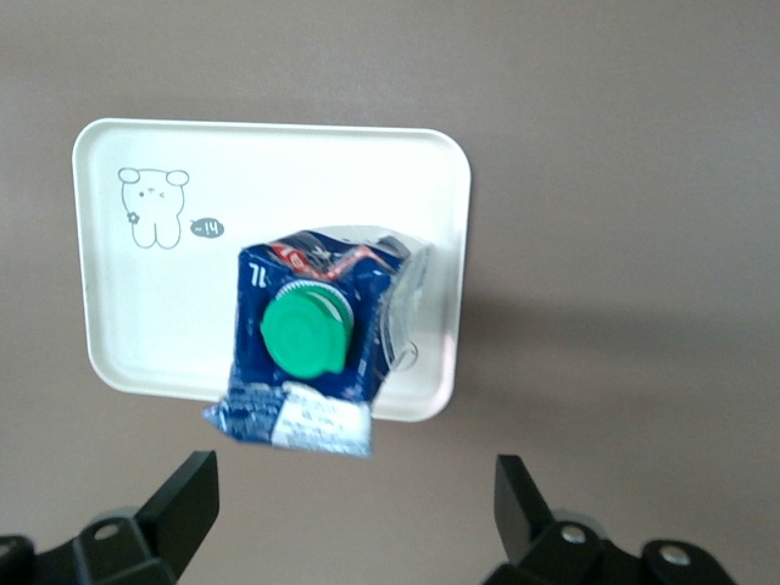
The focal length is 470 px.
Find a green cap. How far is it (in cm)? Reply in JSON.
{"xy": [307, 322], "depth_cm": 15.3}
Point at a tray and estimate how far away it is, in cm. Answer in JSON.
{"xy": [226, 188], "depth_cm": 36.2}
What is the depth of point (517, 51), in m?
0.324
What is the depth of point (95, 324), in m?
0.387
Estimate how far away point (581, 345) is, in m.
0.356
